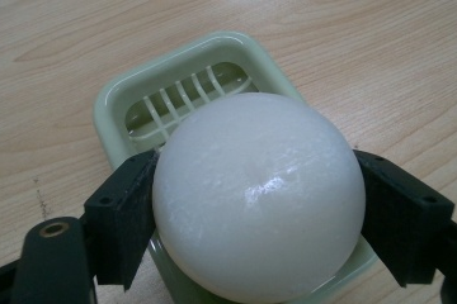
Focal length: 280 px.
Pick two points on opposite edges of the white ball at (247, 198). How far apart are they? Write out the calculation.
Real size ≈ 5.9 cm
Edges: (154, 198), (363, 198)
Size in pixels = 363 - 154 = 209 px
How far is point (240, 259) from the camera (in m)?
0.066
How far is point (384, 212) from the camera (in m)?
0.077
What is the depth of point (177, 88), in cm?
13.7
